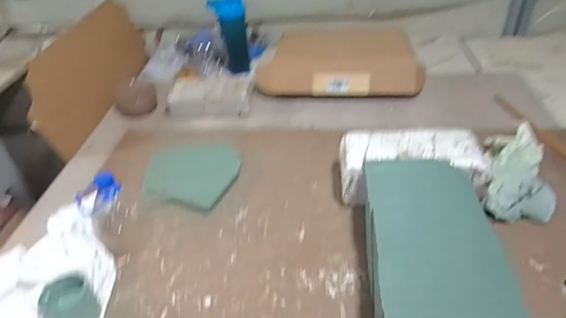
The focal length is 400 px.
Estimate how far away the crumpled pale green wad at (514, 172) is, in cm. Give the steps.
Endpoints: (520, 123), (520, 219)
Real span: about 17.1 cm
Span in the image = 219 - 123 = 96 px
Depth = focal length * real span / span in the image = 400 * 17.1 / 96 = 71.3 cm
